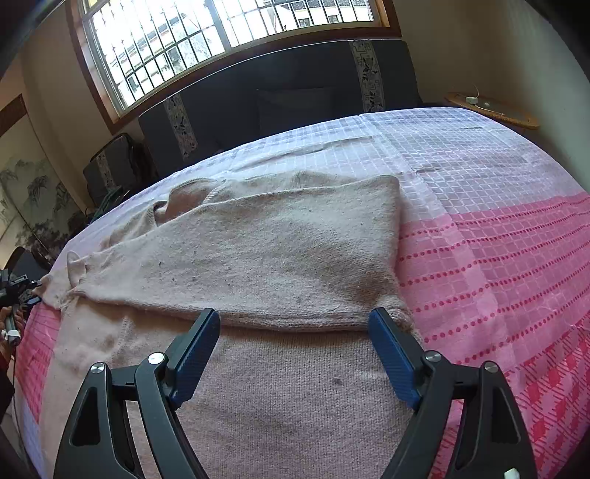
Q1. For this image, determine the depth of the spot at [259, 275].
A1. 15.7 cm

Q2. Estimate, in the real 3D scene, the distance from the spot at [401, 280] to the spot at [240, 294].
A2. 11.0 cm

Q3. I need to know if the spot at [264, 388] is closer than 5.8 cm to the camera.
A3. no

